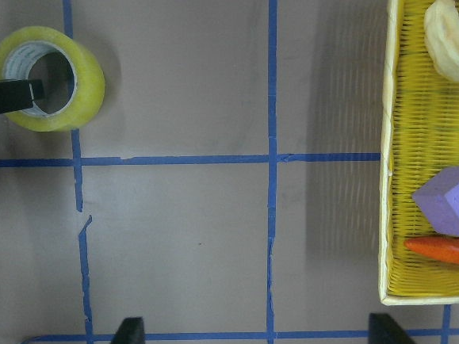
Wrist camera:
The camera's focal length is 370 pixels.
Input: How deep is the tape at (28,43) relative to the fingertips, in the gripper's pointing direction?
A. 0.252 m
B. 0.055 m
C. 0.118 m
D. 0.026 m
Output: A
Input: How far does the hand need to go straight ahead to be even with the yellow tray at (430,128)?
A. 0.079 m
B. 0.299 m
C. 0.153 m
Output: B
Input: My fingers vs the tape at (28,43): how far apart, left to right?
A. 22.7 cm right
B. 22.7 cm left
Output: B
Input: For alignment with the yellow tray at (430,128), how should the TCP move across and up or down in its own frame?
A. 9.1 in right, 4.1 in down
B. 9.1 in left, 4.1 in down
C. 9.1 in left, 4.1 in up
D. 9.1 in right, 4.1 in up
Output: D
